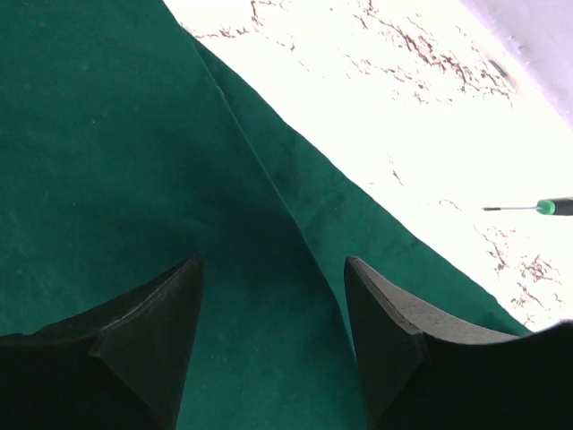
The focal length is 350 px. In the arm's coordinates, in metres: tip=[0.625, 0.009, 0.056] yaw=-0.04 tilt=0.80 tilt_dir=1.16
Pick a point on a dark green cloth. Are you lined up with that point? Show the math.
Dark green cloth: pixel (144, 159)
Spot straight below the gripper: (256, 250)
Offset right in the picture ≈ -0.050 m
Offset up in the picture ≈ 0.045 m
Picture right, in the arm's axes = (cos(yaw), sin(yaw)) = (cos(-0.04), sin(-0.04)) = (0.999, -0.040)
Picture up, in the arm's axes = (-sin(yaw), cos(yaw)) = (0.040, 0.999)
Move = offset right * picture right + offset up * picture up = -0.050 * (0.999, -0.040) + 0.045 * (0.040, 0.999) = (-0.048, 0.047) m
Target = tip + move = (0.625, 0.009) + (-0.048, 0.047) = (0.577, 0.056) m
Distance to move = sqrt((-0.048)^2 + 0.047^2) = 0.067 m
Lined up (within 0.02 m)? 0.067 >= 0.02, so no
